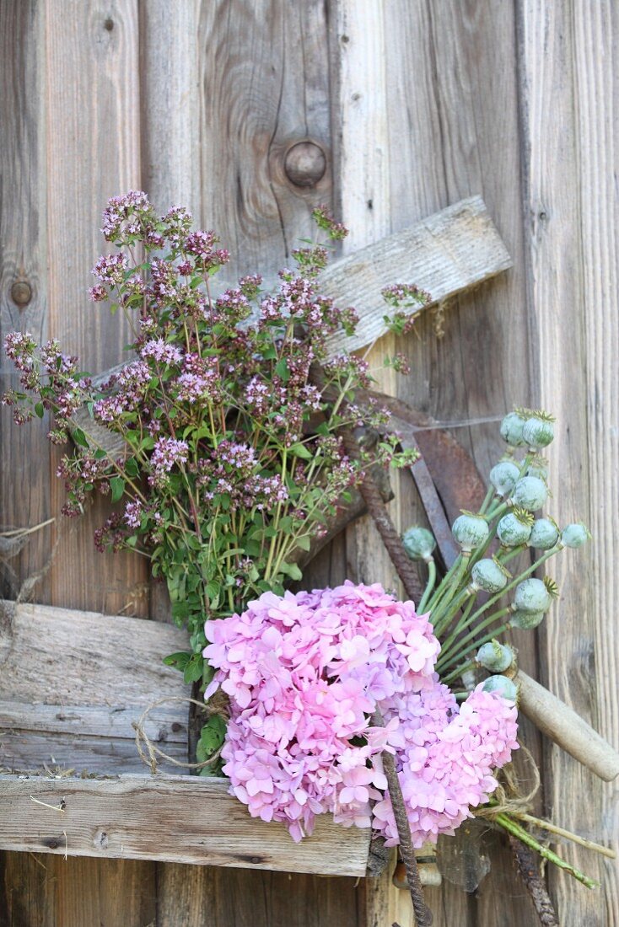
shallower of the curved rusty blade and the spot at (247, 793) = the spot at (247, 793)
true distance the curved rusty blade at pixel (437, 472) to the diagonal wooden board at pixel (381, 263) = 6.2 inches
the spot at (449, 416) to the spot at (4, 690) dist = 14.9 inches
camera-to-diagonal wooden board at pixel (381, 263) distance = 38.9 inches
the spot at (449, 416) depth = 40.3 inches
the spot at (386, 258) / the spot at (247, 793) distance = 15.6 inches
